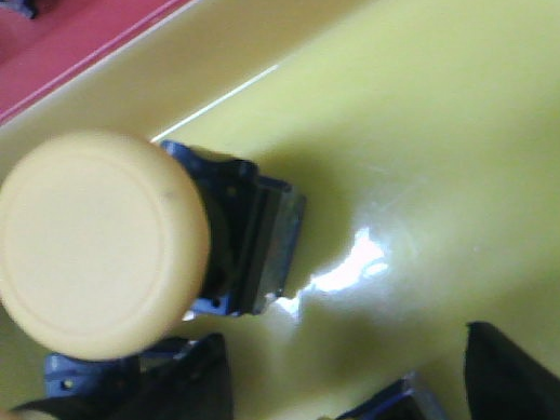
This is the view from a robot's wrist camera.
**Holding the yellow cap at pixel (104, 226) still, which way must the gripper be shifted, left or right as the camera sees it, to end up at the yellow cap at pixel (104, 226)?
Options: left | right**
left

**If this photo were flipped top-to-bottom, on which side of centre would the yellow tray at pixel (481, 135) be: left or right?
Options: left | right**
right

